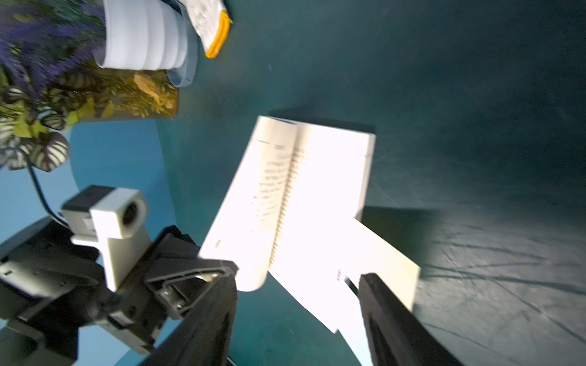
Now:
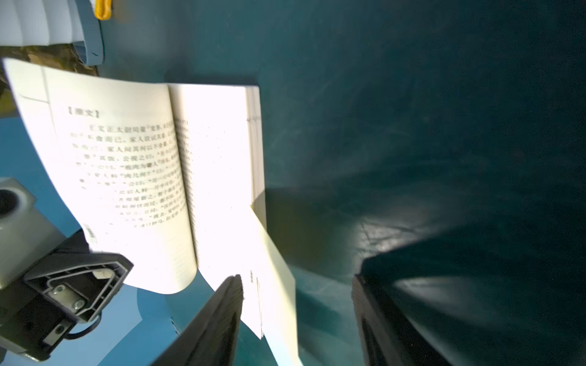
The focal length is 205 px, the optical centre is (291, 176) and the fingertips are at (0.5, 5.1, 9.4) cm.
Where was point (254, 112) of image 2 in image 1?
[370, 151]
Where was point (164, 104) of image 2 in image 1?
[292, 137]
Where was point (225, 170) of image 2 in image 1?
[329, 188]
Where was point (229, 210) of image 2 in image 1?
[330, 220]
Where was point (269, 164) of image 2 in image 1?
[369, 188]
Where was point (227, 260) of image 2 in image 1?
[311, 261]
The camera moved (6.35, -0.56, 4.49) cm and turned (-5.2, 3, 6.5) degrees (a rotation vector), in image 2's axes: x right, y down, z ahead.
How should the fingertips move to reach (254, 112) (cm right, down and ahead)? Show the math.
Same point in image 1: (370, 151)
Lens distortion: small
With the camera's turn undone = (370, 151) rotated by (5.2, -3, -6.5) degrees = (355, 124)
Parallax in x = 355 - 254 = 101 px
Pixels from centre = 355 - 291 = 64 px
Depth = (focal length × move right - pixels from centre × move ahead) / parallax = (205 × 6.35 - 64 × 4.49) / 101 = (1301.75 - 287.36) / 101 = 1014.39 / 101 = 10.0 cm
Right of the camera ≈ -1.8 cm
Down from the camera ≈ -2.9 cm
From the fingertips = (right, down, depth) - fingertips = (-1.8, -2.9, 10.0) - (0.5, 5.1, 9.4) = (-2.3, -8.0, 0.6) cm
Between the fingers? no
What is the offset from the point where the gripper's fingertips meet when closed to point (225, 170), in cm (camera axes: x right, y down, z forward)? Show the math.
Same point in image 1: (329, 188)
Lens distortion: small
With the camera's turn undone = (329, 188) rotated by (5.2, -3, -6.5) degrees = (318, 166)
Parallax in x = 318 - 225 = 93 px
Pixels from centre = 318 - 291 = 27 px
Depth = (focal length × move right - pixels from centre × move ahead) / parallax = (205 × 6.35 - 27 × 4.49) / 93 = (1301.75 - 121.23) / 93 = 1180.52 / 93 = 12.7 cm
Right of the camera = (x - centre x) × depth / focal length = (225 - 291) × 12.7 / 205 = -4.1 cm
Down from the camera = (y - centre y) × depth / focal length = (170 - 176) × 12.7 / 205 = -0.4 cm
From the fingertips = (right, down, depth) - fingertips = (-4.1, -0.4, 12.7) - (0.5, 5.1, 9.4) = (-4.6, -5.5, 3.3) cm
Between the fingers? no
